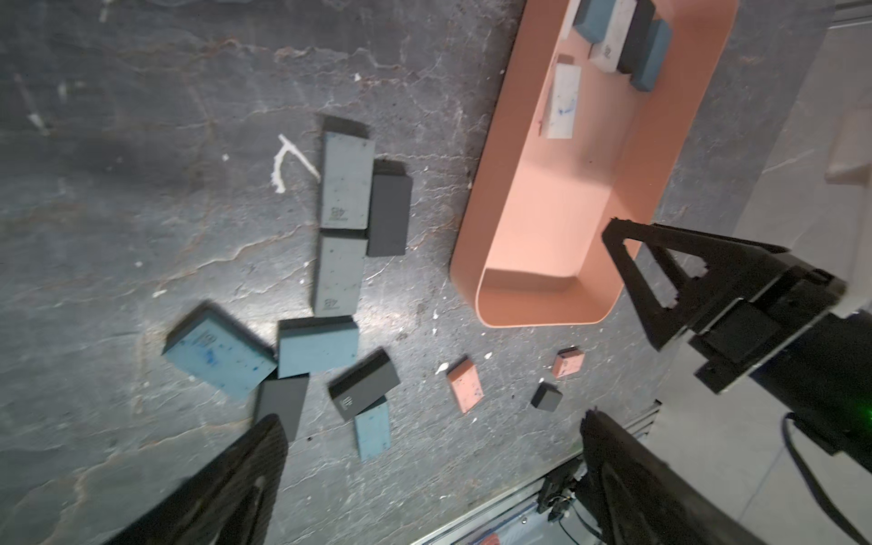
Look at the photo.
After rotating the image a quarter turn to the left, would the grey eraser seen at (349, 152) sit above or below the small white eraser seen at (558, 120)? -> Below
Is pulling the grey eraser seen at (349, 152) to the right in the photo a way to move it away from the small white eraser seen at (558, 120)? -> No
